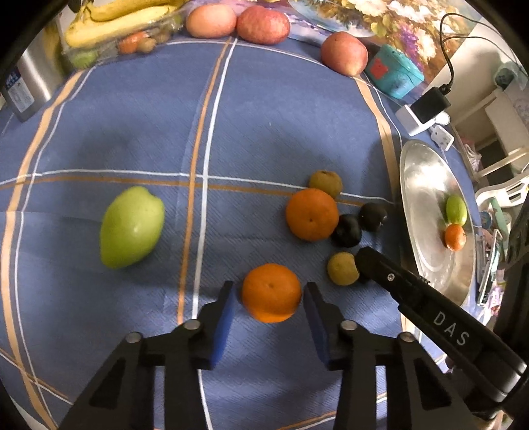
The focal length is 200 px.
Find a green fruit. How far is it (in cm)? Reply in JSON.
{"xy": [133, 220], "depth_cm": 9.5}
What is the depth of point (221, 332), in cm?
7.8
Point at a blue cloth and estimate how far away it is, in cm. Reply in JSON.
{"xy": [278, 117], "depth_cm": 17.1}
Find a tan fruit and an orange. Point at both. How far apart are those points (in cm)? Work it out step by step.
Tan fruit: pixel (326, 181), depth ≈ 14.7 cm
Orange: pixel (270, 288), depth ≈ 10.8 cm
Difference in the image plane ≈ 8.2 cm
Depth difference = 14.7 - 10.8 = 3.9 cm
Straight-line distance = sqrt(difference in the image plane^2 + depth difference^2) = sqrt(8.2^2 + 3.9^2) = 9.1 cm
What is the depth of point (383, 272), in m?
0.115
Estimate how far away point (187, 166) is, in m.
0.140
